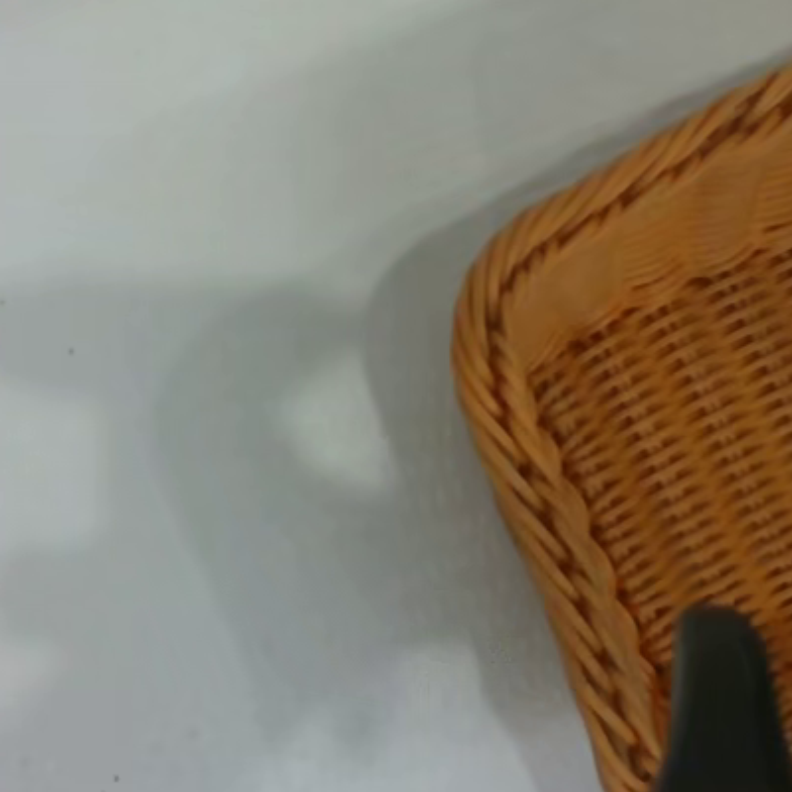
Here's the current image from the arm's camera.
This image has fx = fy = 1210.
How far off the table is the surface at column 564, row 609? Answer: About 0.093 metres
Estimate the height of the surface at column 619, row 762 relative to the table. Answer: About 0.094 metres
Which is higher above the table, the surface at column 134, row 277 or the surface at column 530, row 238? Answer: The surface at column 530, row 238
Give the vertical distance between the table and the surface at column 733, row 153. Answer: About 0.085 metres
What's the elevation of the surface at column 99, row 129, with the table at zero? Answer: About 0.000 metres
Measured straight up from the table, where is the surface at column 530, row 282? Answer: About 0.091 metres
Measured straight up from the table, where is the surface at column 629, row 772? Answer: About 0.095 metres
